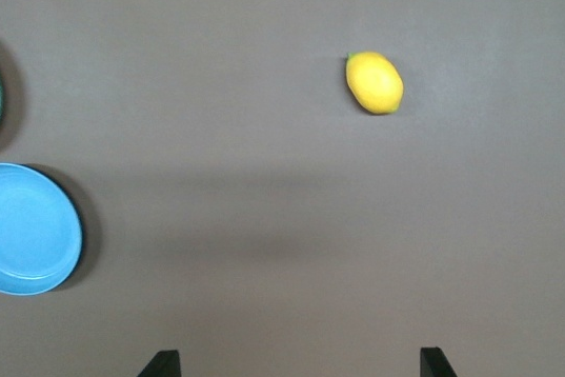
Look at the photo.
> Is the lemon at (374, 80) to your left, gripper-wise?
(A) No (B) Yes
(A) No
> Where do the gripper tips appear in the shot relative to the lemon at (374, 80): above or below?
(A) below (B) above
(A) below
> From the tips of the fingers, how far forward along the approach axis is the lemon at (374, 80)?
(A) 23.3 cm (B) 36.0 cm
(B) 36.0 cm
